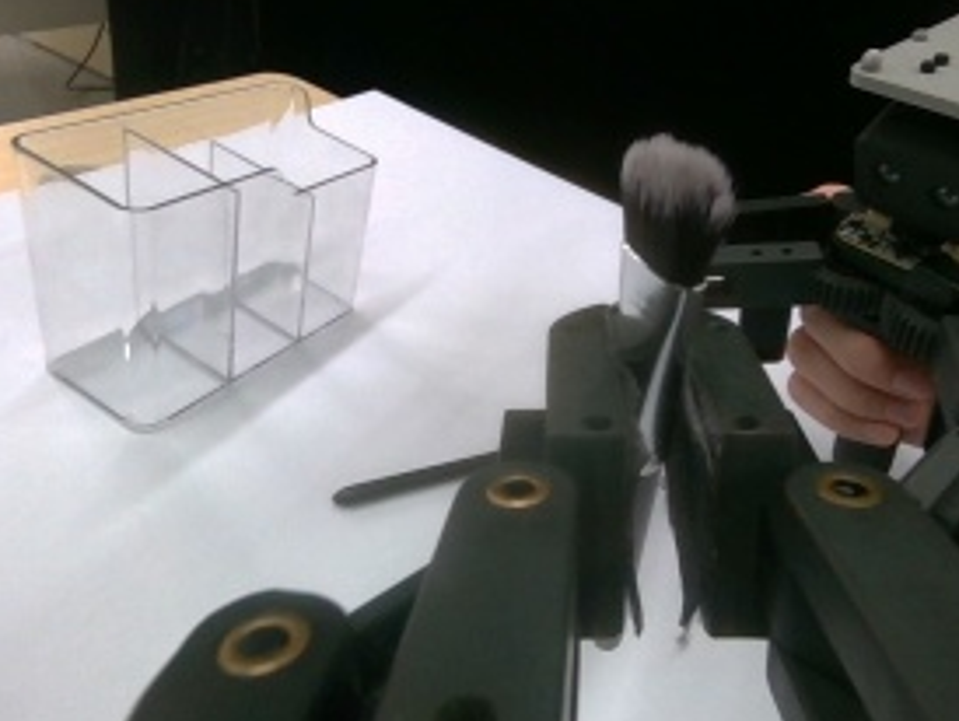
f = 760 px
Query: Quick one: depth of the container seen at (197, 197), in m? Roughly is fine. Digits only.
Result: 0.26
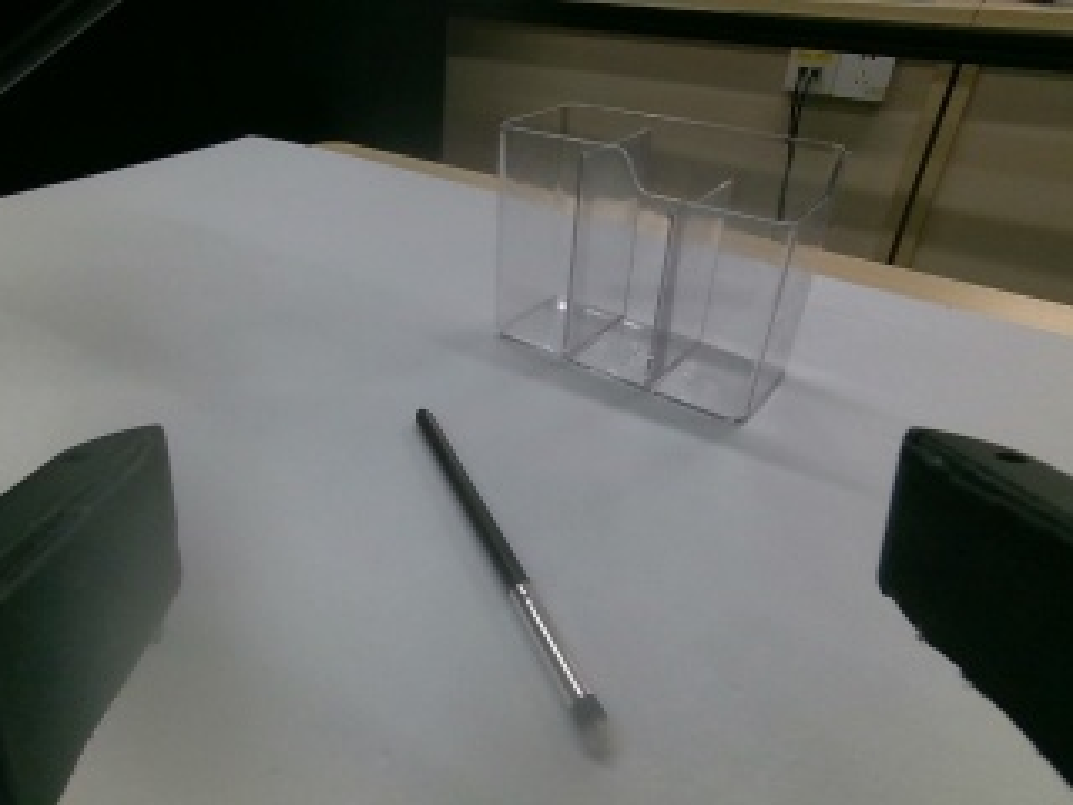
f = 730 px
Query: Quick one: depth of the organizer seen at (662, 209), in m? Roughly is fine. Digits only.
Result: 0.27
